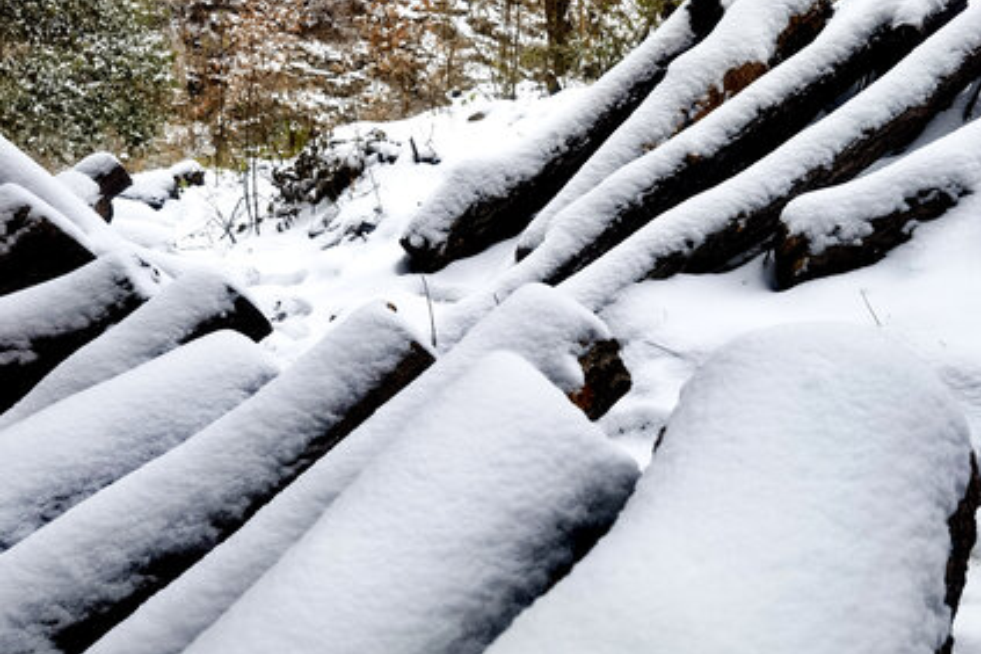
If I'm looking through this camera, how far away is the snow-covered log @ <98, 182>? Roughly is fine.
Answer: From the lens, the snow-covered log @ <98, 182> is about 2.6 metres away.
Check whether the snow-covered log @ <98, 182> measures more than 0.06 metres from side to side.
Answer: yes
